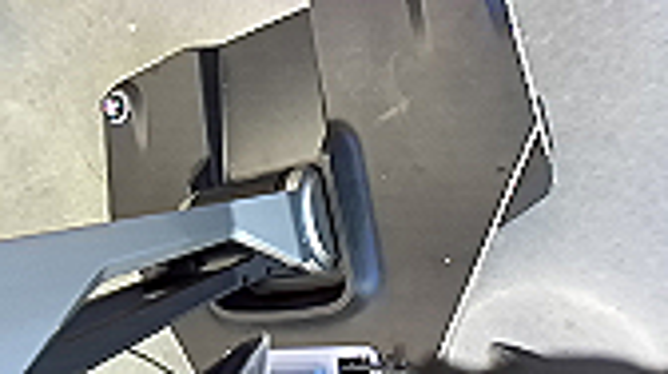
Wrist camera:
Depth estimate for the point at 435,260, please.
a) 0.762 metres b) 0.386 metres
b) 0.386 metres
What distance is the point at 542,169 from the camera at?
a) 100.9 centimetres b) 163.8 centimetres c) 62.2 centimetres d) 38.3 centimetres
d) 38.3 centimetres
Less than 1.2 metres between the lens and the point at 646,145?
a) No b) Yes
b) Yes
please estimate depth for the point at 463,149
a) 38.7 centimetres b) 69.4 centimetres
a) 38.7 centimetres
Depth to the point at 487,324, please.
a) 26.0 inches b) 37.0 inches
a) 26.0 inches
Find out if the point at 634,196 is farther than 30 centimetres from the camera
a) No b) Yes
b) Yes
